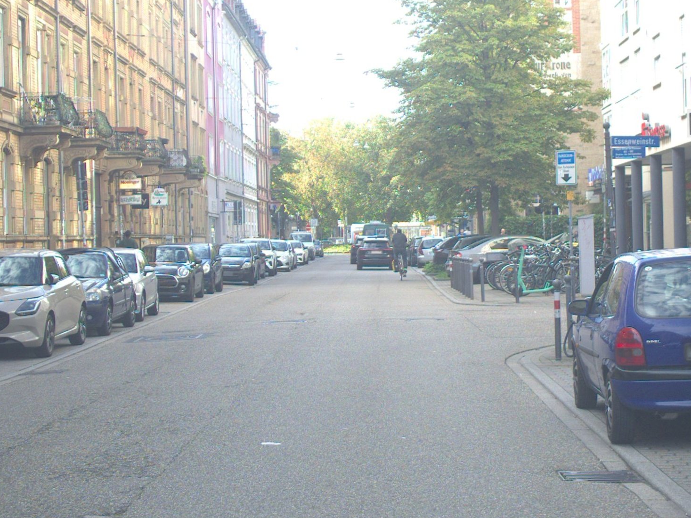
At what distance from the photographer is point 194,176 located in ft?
226

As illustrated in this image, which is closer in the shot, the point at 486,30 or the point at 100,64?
the point at 100,64

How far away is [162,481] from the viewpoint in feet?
32.9

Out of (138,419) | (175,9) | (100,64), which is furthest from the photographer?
(175,9)

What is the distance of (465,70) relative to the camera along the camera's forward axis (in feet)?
181

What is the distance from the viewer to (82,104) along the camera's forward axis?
43.0 m

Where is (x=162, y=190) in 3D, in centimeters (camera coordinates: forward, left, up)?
(6571, 745, 276)

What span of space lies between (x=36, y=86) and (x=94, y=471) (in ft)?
107

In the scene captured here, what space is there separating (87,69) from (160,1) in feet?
54.9

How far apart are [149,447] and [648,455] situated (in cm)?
360

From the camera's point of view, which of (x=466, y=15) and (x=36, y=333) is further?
(x=466, y=15)

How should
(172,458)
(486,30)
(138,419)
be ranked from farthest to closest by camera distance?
(486,30) > (138,419) > (172,458)

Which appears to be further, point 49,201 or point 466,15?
point 466,15

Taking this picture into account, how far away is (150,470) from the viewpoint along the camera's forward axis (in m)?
10.6

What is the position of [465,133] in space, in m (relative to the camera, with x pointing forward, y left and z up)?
(57.10, -4.25, 4.42)

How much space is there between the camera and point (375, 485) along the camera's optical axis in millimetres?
10043

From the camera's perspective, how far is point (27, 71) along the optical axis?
41406mm

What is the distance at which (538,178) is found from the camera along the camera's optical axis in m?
54.3

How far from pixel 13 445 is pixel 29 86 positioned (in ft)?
99.7

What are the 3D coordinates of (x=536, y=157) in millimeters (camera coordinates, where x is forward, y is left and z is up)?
(54757, -6487, 3414)

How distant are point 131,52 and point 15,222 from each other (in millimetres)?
19288

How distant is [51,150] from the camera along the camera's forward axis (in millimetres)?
43493

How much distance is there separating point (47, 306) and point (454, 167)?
125ft
